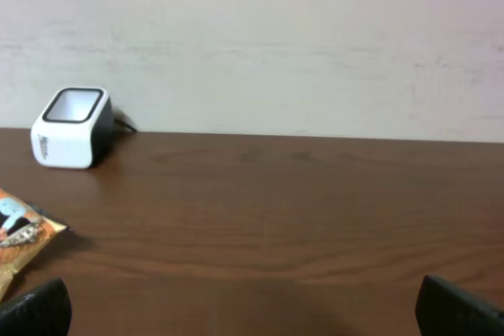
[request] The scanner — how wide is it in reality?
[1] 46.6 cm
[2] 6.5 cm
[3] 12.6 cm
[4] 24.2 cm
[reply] [3]
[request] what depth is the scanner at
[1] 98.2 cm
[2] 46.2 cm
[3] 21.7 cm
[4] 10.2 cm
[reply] [2]
